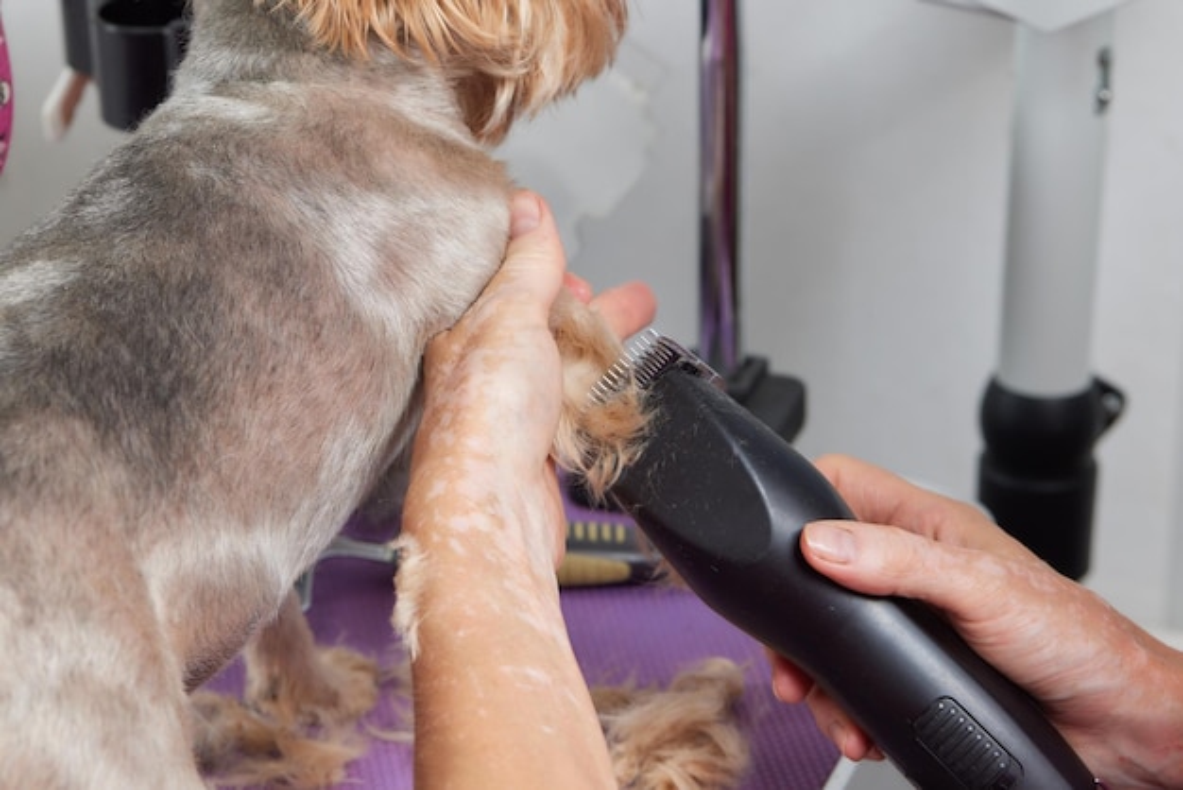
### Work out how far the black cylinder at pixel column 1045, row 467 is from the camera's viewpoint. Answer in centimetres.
About 129.2 cm

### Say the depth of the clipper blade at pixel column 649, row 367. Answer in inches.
About 37.0 in

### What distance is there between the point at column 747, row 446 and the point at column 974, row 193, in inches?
About 25.2 in

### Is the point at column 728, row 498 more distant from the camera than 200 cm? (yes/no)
No

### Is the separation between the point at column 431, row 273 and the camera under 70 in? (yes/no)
Yes

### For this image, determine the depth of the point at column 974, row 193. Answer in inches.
About 58.4 in

